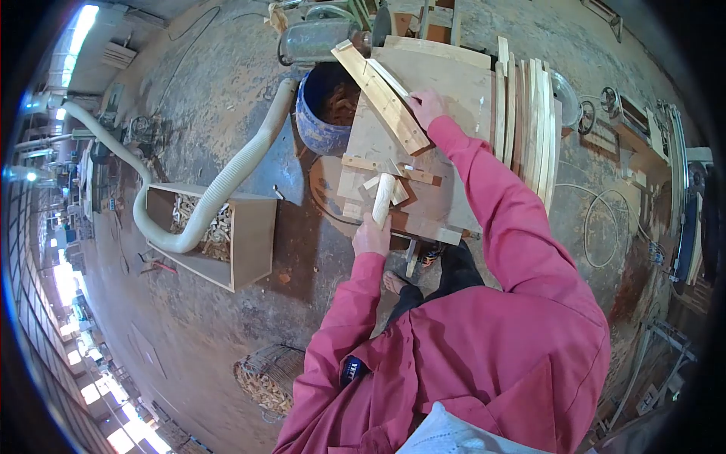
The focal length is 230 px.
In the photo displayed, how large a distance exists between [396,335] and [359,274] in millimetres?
175

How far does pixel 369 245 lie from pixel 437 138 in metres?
0.301

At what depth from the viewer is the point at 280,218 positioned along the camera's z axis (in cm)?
163.0

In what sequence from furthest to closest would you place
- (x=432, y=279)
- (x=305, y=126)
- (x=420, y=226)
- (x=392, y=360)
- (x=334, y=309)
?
(x=432, y=279) → (x=305, y=126) → (x=420, y=226) → (x=334, y=309) → (x=392, y=360)

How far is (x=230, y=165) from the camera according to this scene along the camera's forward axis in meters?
1.079

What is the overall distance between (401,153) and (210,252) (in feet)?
5.286

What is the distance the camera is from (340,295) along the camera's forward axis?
0.496m

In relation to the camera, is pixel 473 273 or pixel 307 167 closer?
pixel 473 273

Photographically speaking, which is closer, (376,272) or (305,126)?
(376,272)

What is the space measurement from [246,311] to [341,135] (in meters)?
1.770

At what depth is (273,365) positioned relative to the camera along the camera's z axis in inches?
54.38

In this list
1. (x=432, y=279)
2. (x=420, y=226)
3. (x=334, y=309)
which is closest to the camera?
(x=334, y=309)

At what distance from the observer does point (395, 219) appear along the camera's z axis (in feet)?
2.096

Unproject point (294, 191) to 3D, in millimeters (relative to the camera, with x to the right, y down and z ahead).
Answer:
(-490, -260, 1565)

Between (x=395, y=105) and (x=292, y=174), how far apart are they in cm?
115.4

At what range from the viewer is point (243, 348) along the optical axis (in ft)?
6.152

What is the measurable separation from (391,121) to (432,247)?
1.523 ft

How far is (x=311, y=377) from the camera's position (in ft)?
1.004

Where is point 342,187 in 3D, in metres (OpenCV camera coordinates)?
(-0.061, -0.112, 0.636)

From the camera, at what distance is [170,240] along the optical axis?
1.044m

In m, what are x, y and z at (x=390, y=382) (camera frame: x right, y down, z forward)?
(0.036, 0.209, 0.267)

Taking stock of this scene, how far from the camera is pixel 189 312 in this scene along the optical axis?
2117mm

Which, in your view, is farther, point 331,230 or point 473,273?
point 331,230
